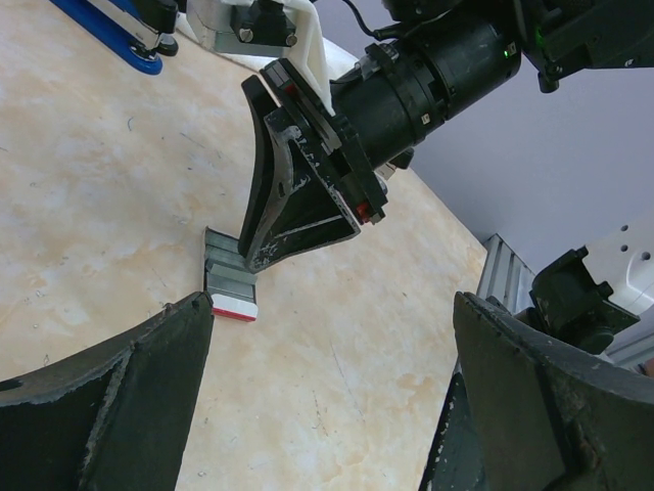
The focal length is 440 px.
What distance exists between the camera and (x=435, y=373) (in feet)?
1.383

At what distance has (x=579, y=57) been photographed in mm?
222

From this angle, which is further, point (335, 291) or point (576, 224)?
point (576, 224)

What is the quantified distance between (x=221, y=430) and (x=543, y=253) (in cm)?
66.7

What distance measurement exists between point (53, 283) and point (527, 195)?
69.3cm

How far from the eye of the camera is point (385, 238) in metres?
0.519

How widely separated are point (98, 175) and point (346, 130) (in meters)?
0.193

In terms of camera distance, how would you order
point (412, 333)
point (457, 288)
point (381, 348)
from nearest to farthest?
point (381, 348), point (412, 333), point (457, 288)

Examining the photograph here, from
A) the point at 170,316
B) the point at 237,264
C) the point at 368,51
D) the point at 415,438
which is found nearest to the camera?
the point at 170,316

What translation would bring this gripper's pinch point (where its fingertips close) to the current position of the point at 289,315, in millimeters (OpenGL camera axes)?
(-31, -36, -198)

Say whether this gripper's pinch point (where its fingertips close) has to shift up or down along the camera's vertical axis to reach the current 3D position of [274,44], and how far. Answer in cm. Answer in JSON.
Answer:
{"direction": "up", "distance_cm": 10.7}

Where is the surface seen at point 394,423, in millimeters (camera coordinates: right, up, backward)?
(54, -141, -349)

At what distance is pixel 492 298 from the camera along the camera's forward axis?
589 mm

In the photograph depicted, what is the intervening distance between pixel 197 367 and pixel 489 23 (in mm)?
228

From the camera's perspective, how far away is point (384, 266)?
47.9cm

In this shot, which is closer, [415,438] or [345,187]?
[345,187]

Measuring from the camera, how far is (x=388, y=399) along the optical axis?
1.186ft

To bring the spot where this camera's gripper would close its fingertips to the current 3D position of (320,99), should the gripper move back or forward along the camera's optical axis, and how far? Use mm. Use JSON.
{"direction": "forward", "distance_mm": 67}

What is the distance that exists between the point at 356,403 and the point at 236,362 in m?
0.102

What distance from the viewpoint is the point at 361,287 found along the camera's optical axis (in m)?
0.428

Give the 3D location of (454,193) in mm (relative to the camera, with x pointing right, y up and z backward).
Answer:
(224, 91, -776)

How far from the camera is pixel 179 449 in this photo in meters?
0.117

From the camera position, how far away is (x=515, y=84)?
67.5 cm

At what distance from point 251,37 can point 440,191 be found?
2.111 ft

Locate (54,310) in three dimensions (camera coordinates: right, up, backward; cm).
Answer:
(-14.7, -3.5, -23.8)

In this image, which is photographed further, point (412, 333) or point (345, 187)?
point (412, 333)

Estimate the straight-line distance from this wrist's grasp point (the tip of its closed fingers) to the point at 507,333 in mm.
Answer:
61
